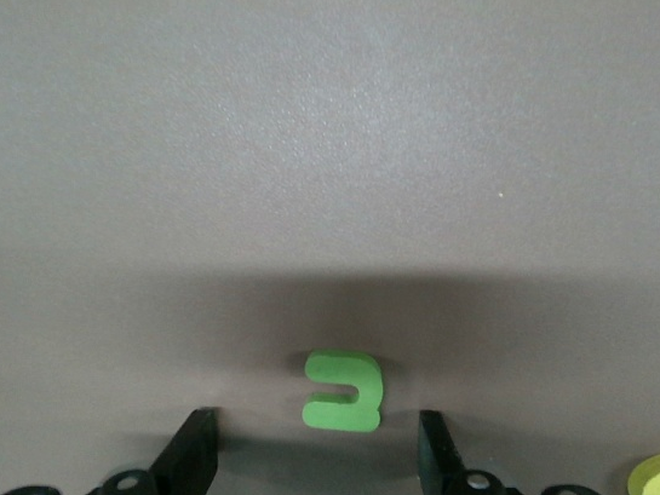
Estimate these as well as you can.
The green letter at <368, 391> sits 143 mm from the camera.
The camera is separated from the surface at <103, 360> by 156 mm.
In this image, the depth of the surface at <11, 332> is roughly 158 mm.
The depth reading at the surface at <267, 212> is 149 mm.
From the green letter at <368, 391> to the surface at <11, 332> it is 120 mm.
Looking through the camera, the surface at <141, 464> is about 157 mm away.
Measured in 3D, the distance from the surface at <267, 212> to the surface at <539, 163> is 86 mm.
